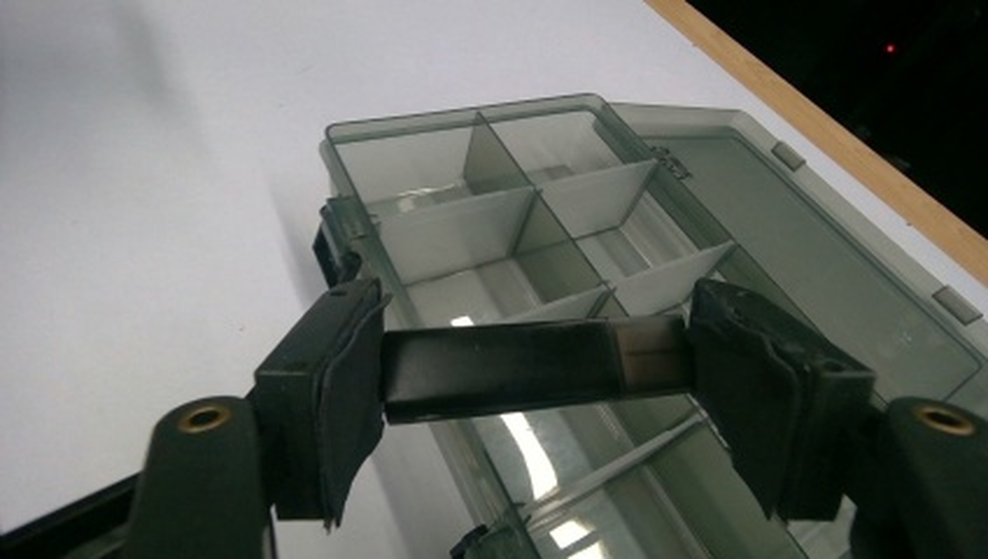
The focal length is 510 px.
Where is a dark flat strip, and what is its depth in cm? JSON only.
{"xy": [530, 369], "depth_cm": 8.4}
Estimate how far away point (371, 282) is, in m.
0.090
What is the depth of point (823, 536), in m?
0.169
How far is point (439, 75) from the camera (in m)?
0.295
